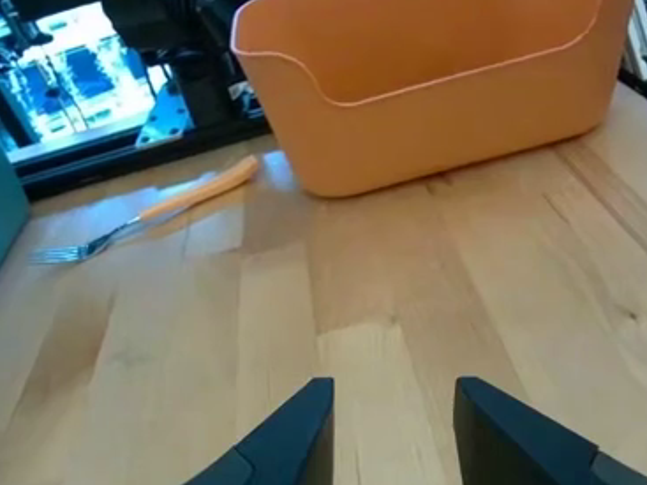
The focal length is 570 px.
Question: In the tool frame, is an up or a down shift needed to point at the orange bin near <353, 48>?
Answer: up

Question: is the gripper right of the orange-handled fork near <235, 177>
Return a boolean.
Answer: true

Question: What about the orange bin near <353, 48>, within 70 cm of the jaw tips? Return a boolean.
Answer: true

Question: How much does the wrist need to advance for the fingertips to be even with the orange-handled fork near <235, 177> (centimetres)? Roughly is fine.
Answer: 39

